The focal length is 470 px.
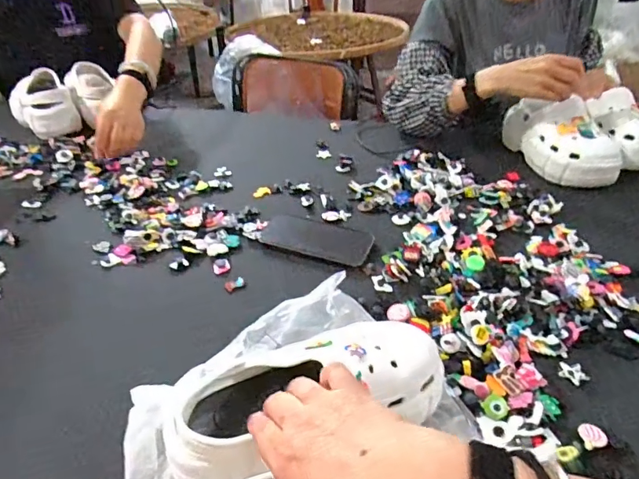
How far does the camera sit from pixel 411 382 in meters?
0.411

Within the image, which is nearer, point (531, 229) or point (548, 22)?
point (531, 229)

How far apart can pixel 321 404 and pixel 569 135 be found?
0.742m

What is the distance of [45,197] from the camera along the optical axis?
2.655ft

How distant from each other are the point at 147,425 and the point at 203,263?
0.273m

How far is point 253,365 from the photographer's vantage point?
0.409 metres

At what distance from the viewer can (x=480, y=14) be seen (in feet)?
3.207

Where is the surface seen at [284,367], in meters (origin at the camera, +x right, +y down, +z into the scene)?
(-0.030, 0.108, 0.398)

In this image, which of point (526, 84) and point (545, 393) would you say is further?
point (526, 84)

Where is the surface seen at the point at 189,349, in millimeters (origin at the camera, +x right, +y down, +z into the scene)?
(-156, 131, 560)

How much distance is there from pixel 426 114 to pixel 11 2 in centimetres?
99.7

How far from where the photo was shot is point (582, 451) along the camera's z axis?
0.420 meters

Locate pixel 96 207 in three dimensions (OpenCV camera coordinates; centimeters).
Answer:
(-36.6, -5.2, 77.1)

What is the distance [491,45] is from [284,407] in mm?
941

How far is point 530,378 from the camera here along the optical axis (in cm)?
47.8

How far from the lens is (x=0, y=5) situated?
1.098 metres

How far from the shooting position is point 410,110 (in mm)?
929

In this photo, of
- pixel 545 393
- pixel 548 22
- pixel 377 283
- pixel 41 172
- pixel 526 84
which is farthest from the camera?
pixel 548 22

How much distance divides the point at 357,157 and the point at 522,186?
30.2 cm

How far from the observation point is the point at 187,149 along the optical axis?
959 millimetres

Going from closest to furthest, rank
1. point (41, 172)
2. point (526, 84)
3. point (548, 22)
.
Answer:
point (526, 84) < point (41, 172) < point (548, 22)

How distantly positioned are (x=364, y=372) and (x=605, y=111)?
0.780 meters

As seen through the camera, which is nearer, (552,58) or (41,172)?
(552,58)
